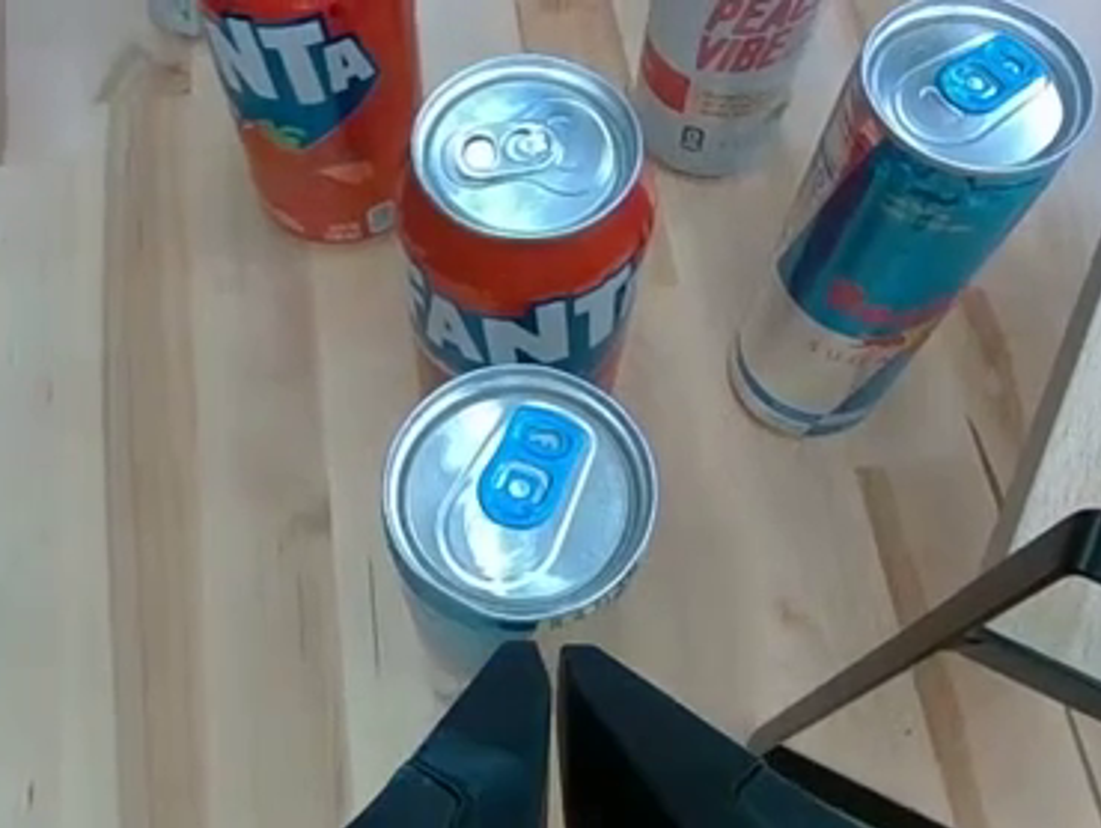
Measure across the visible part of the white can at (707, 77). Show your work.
True size ~ 5.3 cm
Edges: (641, 63), (790, 95)
Apparent size = sqrt((790 - 641)**2 + (95 - 63)**2) = 152 px
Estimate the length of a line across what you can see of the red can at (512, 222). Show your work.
True size ~ 5.9 cm
Edges: (402, 224), (652, 220)
Apparent size = sqrt((652 - 402)**2 + (224 - 220)**2) = 250 px
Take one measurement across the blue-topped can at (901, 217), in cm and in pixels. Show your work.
True size ~ 4.8 cm
Edges: (817, 156), (975, 272)
Apparent size = sqrt((975 - 817)**2 + (272 - 156)**2) = 196 px
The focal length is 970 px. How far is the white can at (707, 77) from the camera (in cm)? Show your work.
Distance = focal length * true size / apparent size = 970 * 5.3 / 152 = 33.8 cm
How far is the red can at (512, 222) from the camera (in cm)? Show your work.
Distance = focal length * true size / apparent size = 970 * 5.9 / 250 = 22.9 cm
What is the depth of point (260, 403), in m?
0.339
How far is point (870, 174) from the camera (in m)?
0.224
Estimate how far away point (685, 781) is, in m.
0.072
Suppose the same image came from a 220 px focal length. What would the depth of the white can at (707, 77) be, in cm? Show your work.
Distance = focal length * true size / apparent size = 220 * 5.3 / 152 = 7.7 cm
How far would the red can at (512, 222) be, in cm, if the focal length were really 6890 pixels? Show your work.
Distance = focal length * true size / apparent size = 6890 * 5.9 / 250 = 162.6 cm
